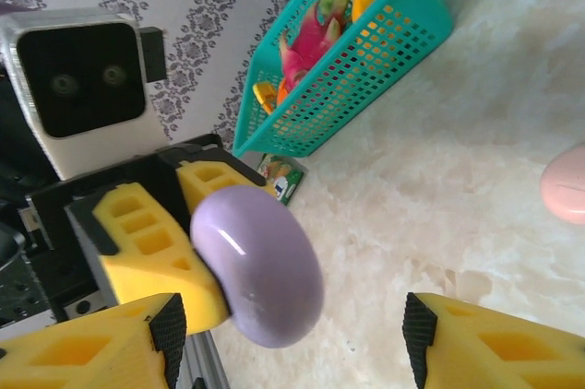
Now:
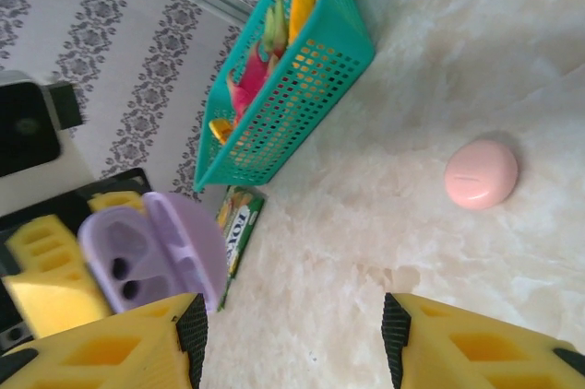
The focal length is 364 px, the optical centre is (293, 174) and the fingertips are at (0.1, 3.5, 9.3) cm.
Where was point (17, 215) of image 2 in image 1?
[94, 178]
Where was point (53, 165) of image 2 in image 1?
[131, 124]
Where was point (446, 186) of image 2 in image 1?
[542, 193]
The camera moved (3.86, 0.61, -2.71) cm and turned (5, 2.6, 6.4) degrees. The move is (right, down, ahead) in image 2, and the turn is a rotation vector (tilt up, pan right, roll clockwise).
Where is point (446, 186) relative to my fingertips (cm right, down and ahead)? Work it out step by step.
Same point in image 1: (542, 193)
Lens distortion: small
Without the rotation = (542, 193) rotated by (-5, -2.6, -6.4) degrees = (522, 198)
Parallax in x = 522 - 446 = 76 px
Pixels from centre = 522 - 293 = 229 px
Depth = (focal length * move right - pixels from centre * move ahead) / parallax = (364 * 3.86 - 229 * (-2.71)) / 76 = (1405.04 - (-620.59)) / 76 = 2025.63 / 76 = 26.7 cm
Right of the camera = (x - centre x) * depth / focal length = (446 - 293) * 26.7 / 364 = 11.2 cm
Down from the camera = (y - centre y) * depth / focal length = (186 - 174) * 26.7 / 364 = 0.9 cm
From the fingertips = (right, down, depth) - fingertips = (11.2, 0.9, 26.7) - (0.1, 3.5, 9.3) = (11.1, -2.6, 17.4) cm
Would closing now pinch that exact spot? no
